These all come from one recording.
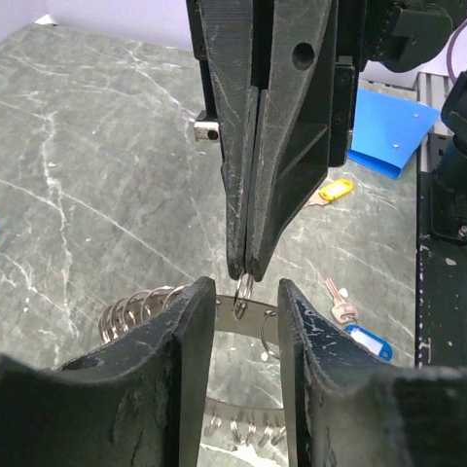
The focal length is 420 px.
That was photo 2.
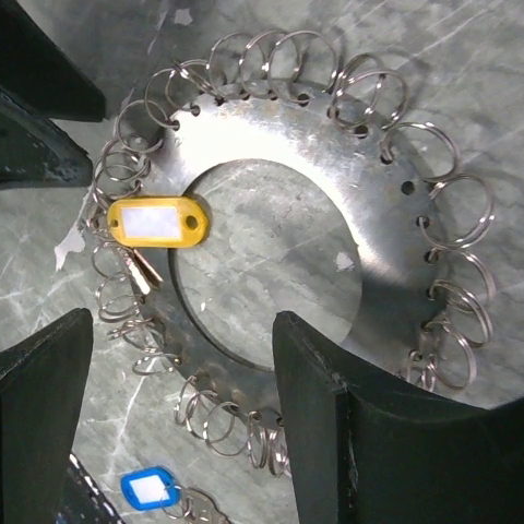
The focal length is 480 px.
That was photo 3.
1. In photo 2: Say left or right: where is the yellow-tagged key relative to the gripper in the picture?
Right
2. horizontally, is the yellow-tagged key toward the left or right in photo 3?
Left
